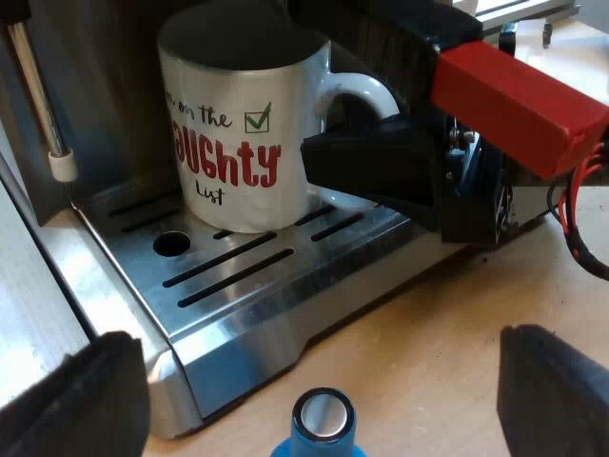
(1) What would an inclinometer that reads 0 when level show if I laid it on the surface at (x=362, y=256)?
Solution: 26 deg
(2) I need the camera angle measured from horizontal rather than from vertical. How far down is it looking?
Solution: 42 deg
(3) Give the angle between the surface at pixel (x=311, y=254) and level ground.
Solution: 3 deg
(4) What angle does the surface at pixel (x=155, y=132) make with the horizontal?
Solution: 89 deg
